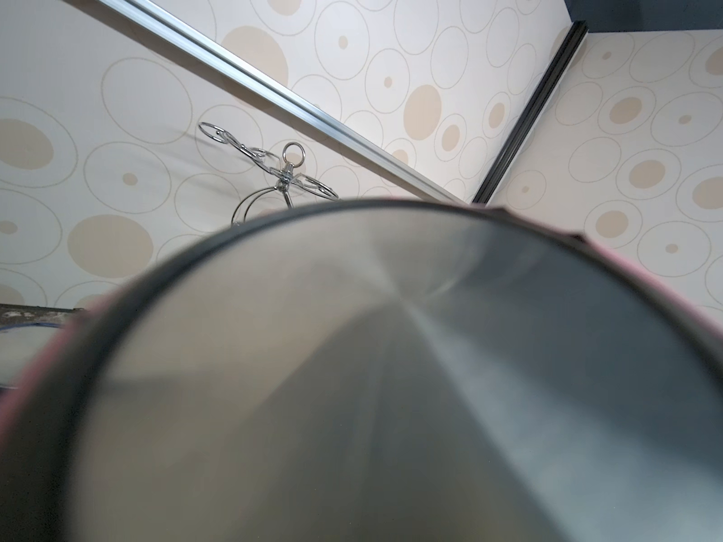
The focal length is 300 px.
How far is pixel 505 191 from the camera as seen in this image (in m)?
0.836

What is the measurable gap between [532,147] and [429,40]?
15.93 inches

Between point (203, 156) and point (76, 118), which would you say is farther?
point (203, 156)

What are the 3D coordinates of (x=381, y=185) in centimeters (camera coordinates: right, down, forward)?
(4.8, -18.7, 70.6)

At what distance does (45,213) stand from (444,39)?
72.5 cm

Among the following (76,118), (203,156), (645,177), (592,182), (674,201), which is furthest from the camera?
(592,182)

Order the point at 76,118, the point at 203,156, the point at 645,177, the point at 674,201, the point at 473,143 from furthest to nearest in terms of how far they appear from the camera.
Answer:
the point at 473,143 → the point at 645,177 → the point at 674,201 → the point at 203,156 → the point at 76,118

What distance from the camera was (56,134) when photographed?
0.423 metres

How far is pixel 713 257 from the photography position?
0.503m

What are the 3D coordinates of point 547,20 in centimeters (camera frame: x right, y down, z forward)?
(44.4, -55.9, 69.2)

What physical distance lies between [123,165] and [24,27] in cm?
15.7

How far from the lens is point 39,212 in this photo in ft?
1.484

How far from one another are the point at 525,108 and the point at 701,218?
460 mm

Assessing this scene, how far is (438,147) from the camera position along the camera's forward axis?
0.723m

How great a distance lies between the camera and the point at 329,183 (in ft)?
2.116

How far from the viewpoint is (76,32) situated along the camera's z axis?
38.7 cm

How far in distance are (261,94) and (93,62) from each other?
19.9 centimetres

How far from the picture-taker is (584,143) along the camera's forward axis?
69.4 cm

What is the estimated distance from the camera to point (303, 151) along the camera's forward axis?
0.578 m

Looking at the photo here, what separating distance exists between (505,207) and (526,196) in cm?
5.6

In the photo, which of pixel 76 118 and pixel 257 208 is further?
pixel 257 208

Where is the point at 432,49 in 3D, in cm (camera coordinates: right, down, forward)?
(14.3, -41.6, 59.8)

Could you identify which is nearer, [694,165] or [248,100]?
[248,100]
